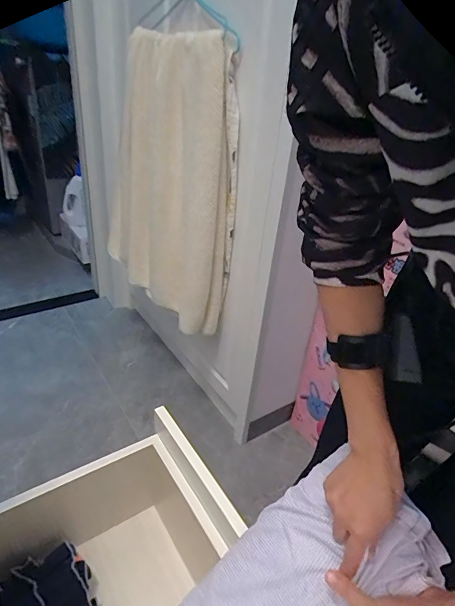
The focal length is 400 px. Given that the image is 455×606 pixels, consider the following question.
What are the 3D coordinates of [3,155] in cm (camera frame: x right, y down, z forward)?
(-101.5, -66.7, 181.3)

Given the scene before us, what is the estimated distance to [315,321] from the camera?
104.7cm

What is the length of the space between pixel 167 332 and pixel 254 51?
0.81m

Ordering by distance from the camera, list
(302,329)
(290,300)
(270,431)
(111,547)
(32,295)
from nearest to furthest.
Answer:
(111,547) < (290,300) < (302,329) < (270,431) < (32,295)

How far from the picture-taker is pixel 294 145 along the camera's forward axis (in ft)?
2.45

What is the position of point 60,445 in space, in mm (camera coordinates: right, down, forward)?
(-442, 377, 1059)

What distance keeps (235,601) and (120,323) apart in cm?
123.0

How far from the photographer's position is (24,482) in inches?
39.28

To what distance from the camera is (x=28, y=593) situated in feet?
2.08

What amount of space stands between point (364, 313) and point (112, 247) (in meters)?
1.00

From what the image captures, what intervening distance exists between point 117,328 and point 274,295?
86.1 centimetres

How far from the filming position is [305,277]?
0.96 metres

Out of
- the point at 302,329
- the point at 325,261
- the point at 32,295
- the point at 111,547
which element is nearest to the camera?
the point at 325,261

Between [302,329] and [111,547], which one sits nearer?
[111,547]

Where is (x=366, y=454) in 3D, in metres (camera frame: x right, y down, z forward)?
(0.148, 0.162, 0.426)

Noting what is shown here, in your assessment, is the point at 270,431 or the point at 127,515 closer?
the point at 127,515

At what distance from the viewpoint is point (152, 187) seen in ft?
3.36

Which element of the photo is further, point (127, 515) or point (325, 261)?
point (127, 515)

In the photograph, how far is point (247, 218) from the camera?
912mm

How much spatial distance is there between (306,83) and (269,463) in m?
1.00

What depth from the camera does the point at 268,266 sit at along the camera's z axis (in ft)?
2.88

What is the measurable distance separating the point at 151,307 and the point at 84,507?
2.106 feet

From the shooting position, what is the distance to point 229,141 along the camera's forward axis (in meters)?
0.84
